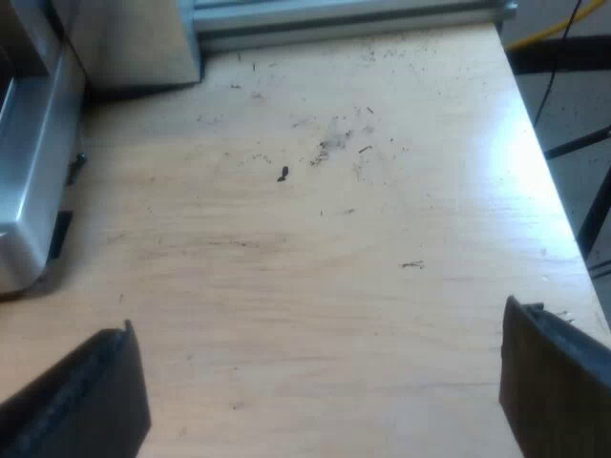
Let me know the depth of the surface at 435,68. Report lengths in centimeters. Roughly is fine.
43 cm.

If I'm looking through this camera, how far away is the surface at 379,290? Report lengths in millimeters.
323 mm.

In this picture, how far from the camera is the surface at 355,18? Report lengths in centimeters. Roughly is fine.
45 cm.

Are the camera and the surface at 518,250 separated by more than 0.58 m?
No.

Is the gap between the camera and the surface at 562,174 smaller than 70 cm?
No.

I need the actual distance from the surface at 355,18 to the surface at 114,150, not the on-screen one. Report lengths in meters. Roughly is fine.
0.20 m.

